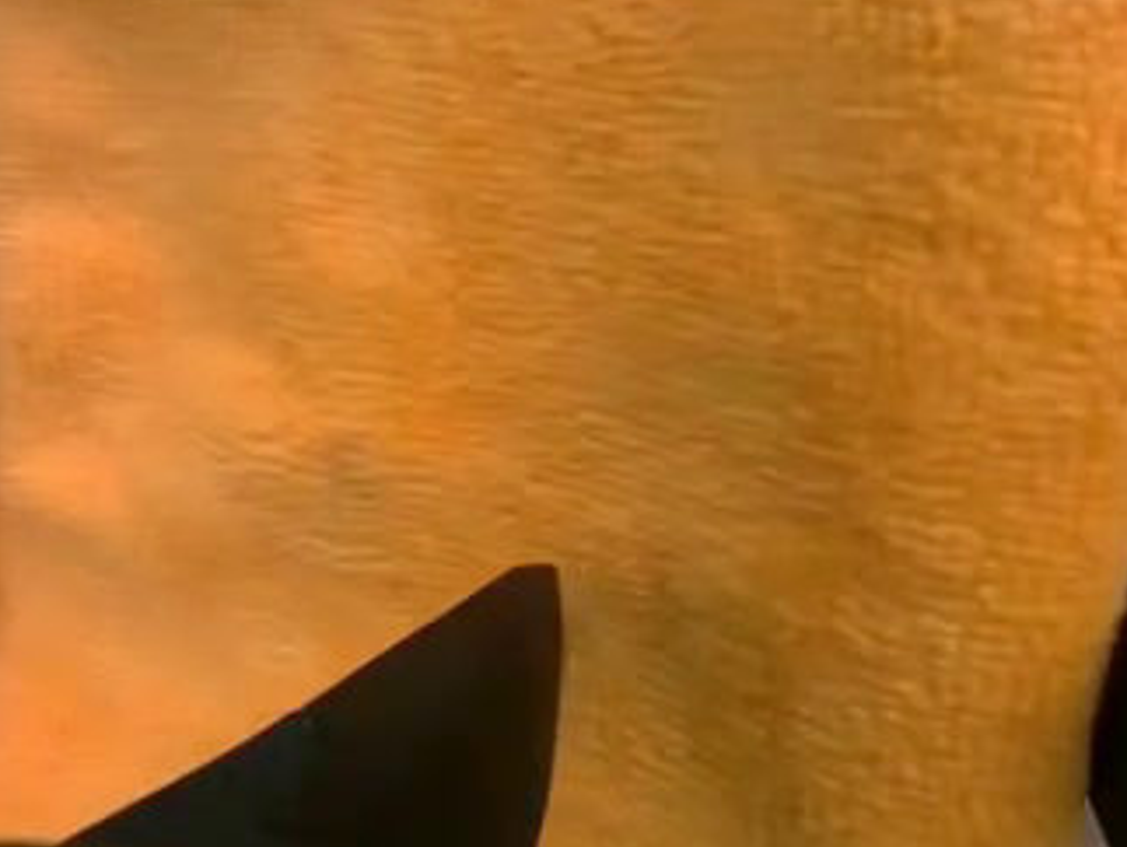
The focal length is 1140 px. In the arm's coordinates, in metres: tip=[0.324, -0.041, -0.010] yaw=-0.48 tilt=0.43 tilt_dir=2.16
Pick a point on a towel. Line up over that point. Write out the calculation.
Towel: pixel (621, 239)
Going straight down, the gripper lands at: (823, 610)
Error right in the picture ~ -0.021 m
Error up in the picture ~ 0.035 m
Picture right, in the arm's axes = (cos(yaw), sin(yaw)) = (cos(-0.48), sin(-0.48)) = (0.887, -0.462)
Picture up, in the arm's axes = (-sin(yaw), cos(yaw)) = (0.462, 0.887)
Move = error right * picture right + error up * picture up = -0.021 * (0.887, -0.462) + 0.035 * (0.462, 0.887) = (-0.002, 0.041) m
New position = tip + move = (0.324, -0.041) + (-0.002, 0.041) = (0.322, 0.000) m
Length of the move = sqrt((-0.002)**2 + 0.041**2) = 0.041 m
Lined up already (within 0.02 m)? 0.041 >= 0.02, so no
